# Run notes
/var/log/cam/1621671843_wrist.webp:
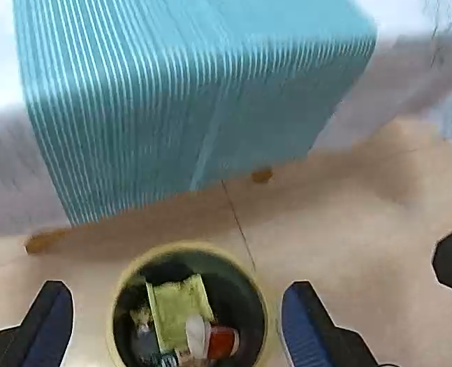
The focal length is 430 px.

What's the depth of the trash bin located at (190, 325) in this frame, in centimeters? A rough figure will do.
70
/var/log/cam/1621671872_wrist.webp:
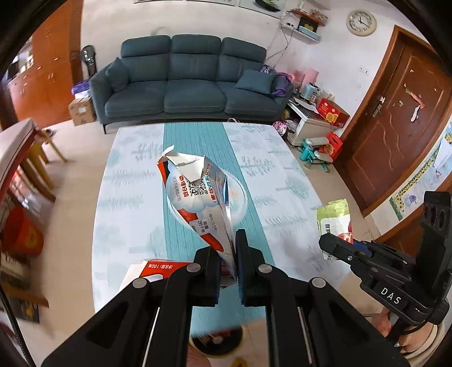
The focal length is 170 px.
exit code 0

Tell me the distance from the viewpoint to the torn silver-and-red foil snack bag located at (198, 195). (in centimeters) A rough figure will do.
9
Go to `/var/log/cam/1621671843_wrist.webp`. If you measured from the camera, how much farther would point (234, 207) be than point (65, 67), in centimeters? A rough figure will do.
70
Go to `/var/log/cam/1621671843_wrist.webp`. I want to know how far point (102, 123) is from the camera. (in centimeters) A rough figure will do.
24
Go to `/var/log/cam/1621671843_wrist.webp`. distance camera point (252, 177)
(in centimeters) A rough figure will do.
95
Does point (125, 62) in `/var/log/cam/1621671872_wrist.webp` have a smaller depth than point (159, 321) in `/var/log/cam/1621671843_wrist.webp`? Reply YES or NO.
NO
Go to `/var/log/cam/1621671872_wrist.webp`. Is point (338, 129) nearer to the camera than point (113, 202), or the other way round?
point (113, 202)
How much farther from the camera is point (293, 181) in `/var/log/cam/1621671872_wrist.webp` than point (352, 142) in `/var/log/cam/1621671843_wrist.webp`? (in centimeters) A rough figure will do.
11
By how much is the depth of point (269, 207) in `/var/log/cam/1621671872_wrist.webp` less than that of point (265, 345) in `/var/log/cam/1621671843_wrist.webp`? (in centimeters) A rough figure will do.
12
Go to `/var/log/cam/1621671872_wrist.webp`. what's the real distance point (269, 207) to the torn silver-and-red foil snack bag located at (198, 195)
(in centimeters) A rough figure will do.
39
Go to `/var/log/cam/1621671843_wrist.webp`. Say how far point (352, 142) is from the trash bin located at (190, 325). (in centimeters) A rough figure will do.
43
